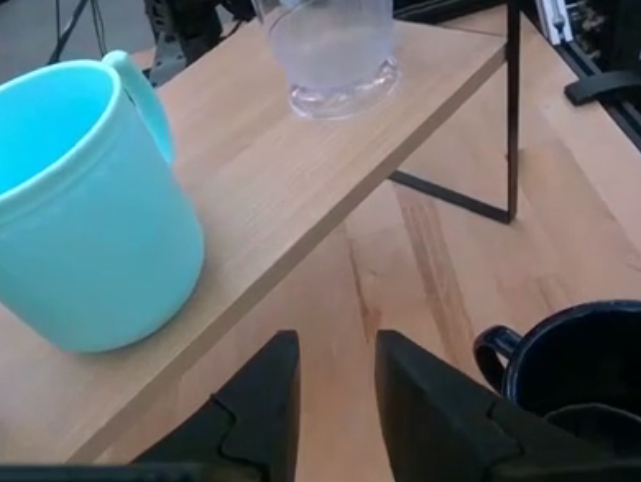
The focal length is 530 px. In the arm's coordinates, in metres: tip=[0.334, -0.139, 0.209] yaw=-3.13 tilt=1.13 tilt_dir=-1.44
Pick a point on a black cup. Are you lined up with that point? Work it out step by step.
Black cup: pixel (631, 356)
Where the gripper would land if lowered straight down: below the picture
Error right in the picture ≈ 0.119 m
Error up in the picture ≈ 0.084 m
Picture right, in the arm's axes = (cos(yaw), sin(yaw)) = (cos(-3.13), sin(-3.13)) = (-1.000, -0.012)
Picture up, in the arm's axes = (-sin(yaw), cos(yaw)) = (0.012, -1.000)
Move = error right × picture right + error up × picture up = 0.119 × (-1.000, -0.012) + 0.084 × (0.012, -1.000) = (-0.118, -0.085) m
New position = tip + move = (0.334, -0.139) + (-0.118, -0.085) = (0.216, -0.224) m
Length of the move = √((-0.118)² + (-0.085)²) = 0.145 m
Lined up (within 0.02 m)? 0.145 ≥ 0.02, so no
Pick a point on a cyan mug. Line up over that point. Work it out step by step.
Cyan mug: pixel (35, 186)
Where the gripper would land if lowered straight down: below the picture
Error right in the picture ≈ -0.082 m
Error up in the picture ≈ 0.061 m
Picture right, in the arm's axes = (cos(yaw), sin(yaw)) = (cos(-3.13), sin(-3.13)) = (-1.000, -0.012)
Picture up, in the arm's axes = (-sin(yaw), cos(yaw)) = (0.012, -1.000)
Move = error right × picture right + error up × picture up = -0.082 × (-1.000, -0.012) + 0.061 × (0.012, -1.000) = (0.083, -0.060) m
New position = tip + move = (0.334, -0.139) + (0.083, -0.060) = (0.417, -0.199) m
Length of the move = √(0.083² + (-0.060)²) = 0.102 m
Already lined up (within 0.02 m)? 0.102 ≥ 0.02, so no
